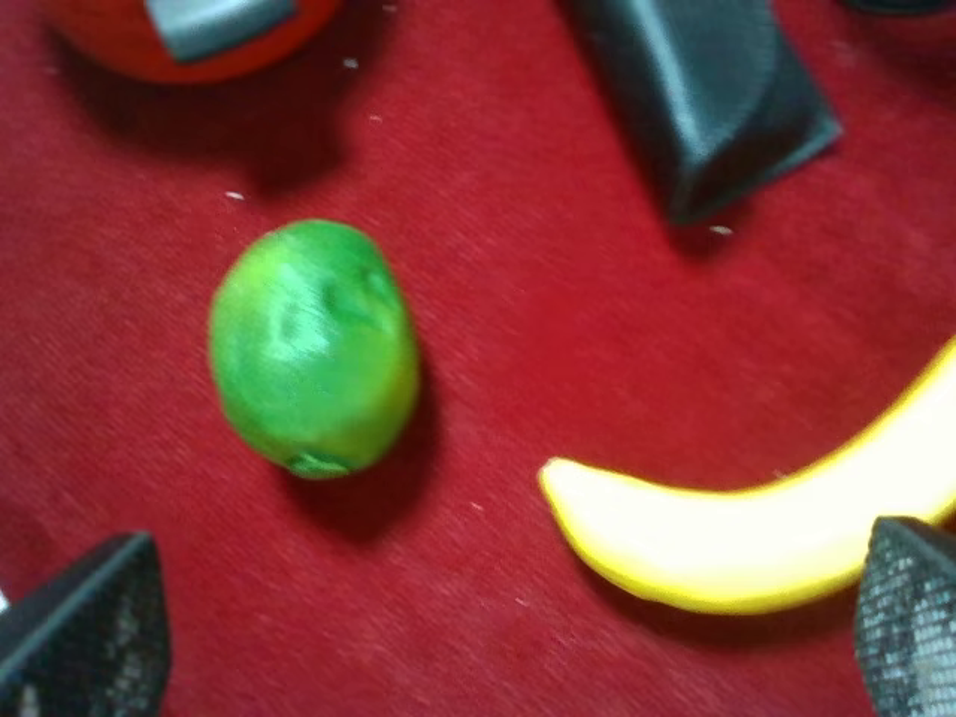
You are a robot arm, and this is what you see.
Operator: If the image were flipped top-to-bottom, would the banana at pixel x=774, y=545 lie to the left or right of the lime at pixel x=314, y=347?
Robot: Right
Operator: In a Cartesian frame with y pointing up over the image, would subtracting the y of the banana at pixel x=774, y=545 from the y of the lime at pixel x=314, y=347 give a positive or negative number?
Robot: Positive
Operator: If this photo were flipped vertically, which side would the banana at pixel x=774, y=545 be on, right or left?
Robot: Right
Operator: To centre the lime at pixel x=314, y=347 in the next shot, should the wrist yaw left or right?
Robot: Left
